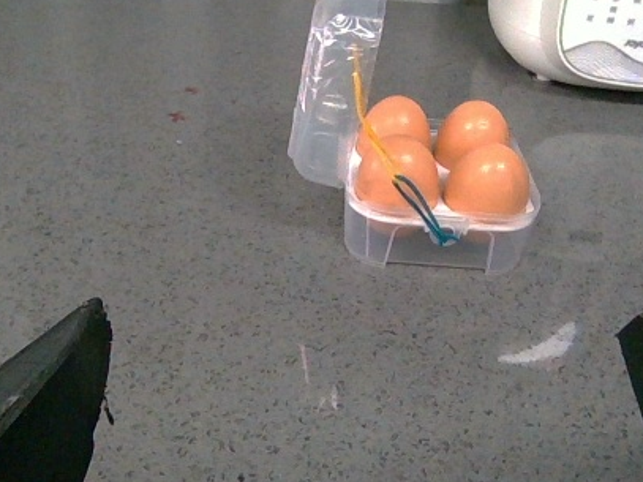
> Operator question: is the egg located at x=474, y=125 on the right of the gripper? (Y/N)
Y
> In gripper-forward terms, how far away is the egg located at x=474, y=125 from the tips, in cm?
24.0 centimetres
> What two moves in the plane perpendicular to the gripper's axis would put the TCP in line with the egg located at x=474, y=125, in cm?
right by 8.2 centimetres, down by 7.3 centimetres
